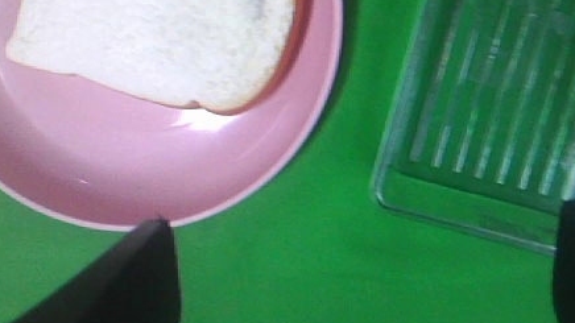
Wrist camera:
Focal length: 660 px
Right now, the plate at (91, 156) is 269 mm from the gripper tips.
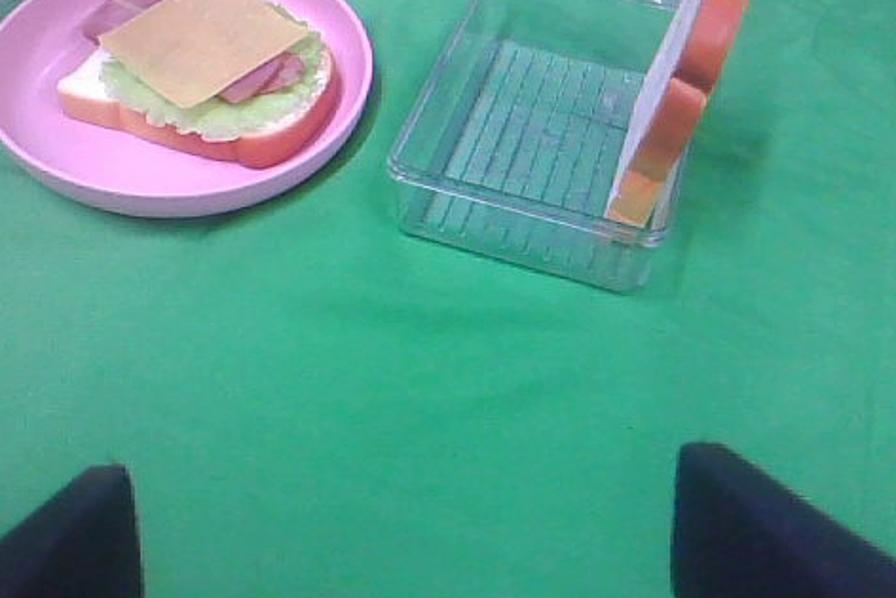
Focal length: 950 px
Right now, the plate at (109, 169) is 406 mm from the gripper tips.
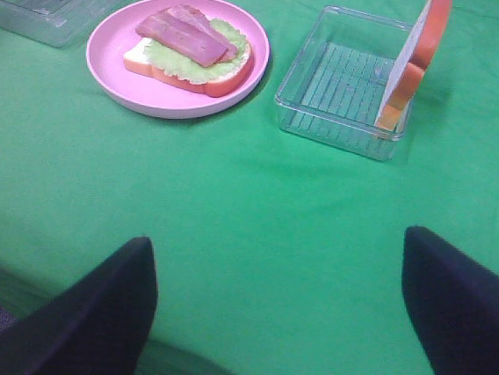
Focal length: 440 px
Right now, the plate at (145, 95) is 404 mm from the gripper tips.
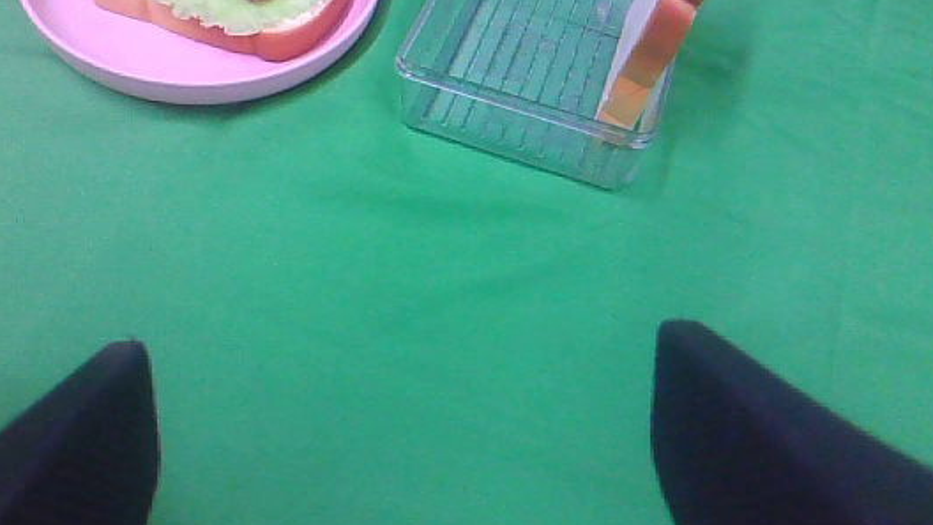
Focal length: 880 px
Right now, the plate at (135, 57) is 405 mm from the gripper tips.
